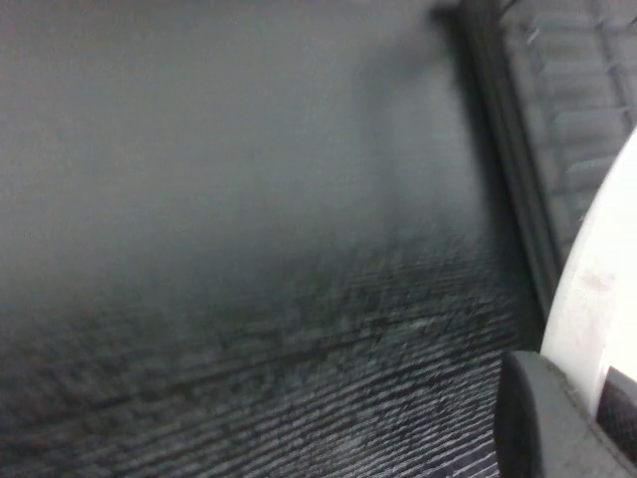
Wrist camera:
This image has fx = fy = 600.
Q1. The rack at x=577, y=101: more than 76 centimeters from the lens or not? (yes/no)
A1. no

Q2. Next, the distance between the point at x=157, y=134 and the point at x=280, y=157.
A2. 6.3 centimeters

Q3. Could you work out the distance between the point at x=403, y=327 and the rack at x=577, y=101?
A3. 21.6 centimeters

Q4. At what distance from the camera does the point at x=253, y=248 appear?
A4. 29.4 centimeters

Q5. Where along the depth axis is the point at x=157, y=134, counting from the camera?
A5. 28.4 centimeters

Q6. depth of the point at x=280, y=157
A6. 31.1 centimeters

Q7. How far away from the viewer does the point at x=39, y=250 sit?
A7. 25.0 centimeters

